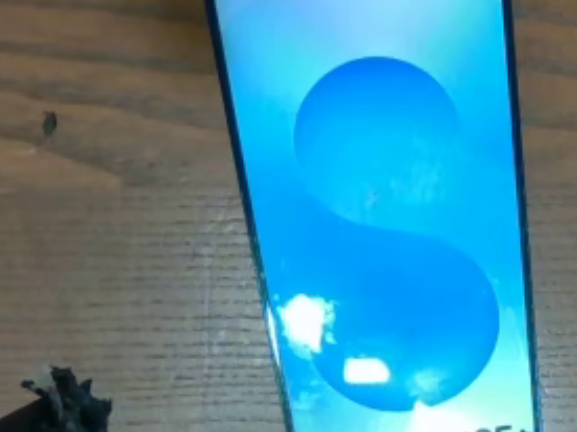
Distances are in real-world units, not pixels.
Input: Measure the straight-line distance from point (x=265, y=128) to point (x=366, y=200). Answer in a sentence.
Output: The distance is about 3.2 cm.
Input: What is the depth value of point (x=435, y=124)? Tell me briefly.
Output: About 17.6 cm from the camera.
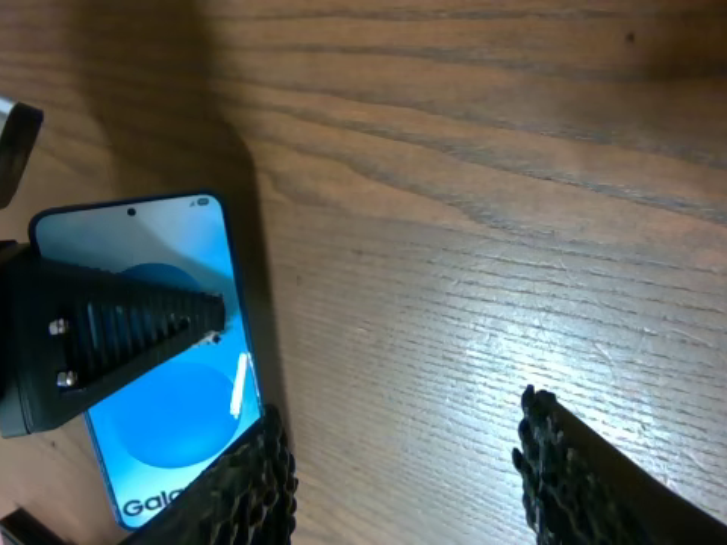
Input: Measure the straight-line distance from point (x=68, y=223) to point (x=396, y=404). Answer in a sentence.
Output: The distance is about 15.6 cm.
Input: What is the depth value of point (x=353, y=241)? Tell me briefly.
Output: About 21.0 cm from the camera.
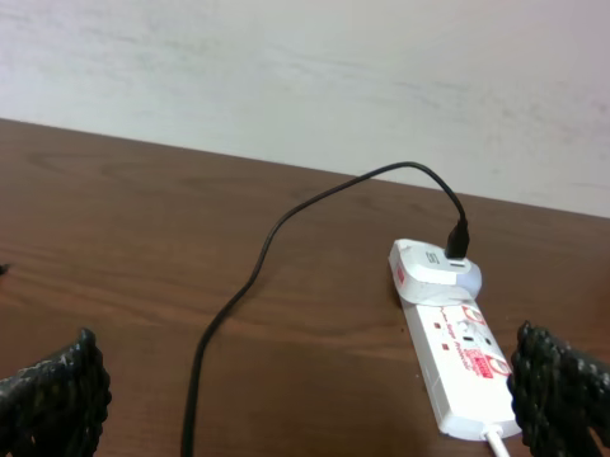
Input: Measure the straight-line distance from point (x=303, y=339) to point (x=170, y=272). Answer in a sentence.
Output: The distance is about 13.5 cm.
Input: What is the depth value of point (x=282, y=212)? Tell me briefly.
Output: About 48.9 cm from the camera.
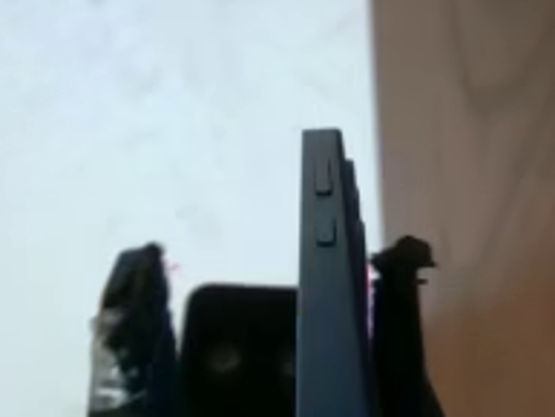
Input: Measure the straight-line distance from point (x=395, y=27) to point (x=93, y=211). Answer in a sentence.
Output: The distance is about 19.9 cm.
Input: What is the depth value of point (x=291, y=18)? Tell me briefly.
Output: About 51.4 cm from the camera.
